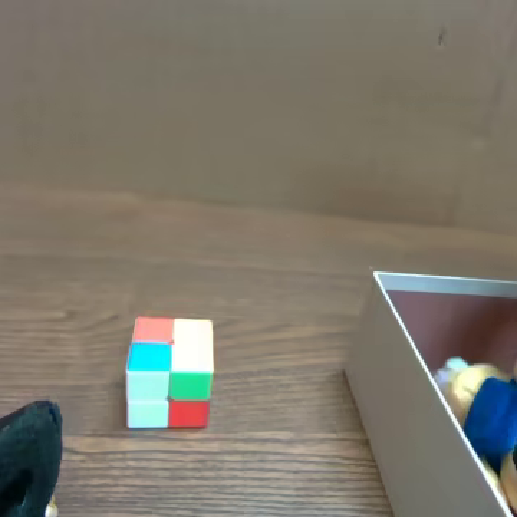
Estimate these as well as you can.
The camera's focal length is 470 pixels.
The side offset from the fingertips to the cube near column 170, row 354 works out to 7.3 cm to the left.
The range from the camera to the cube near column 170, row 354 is 28.1 cm.
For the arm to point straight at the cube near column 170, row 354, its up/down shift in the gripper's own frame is 10.2 cm down.
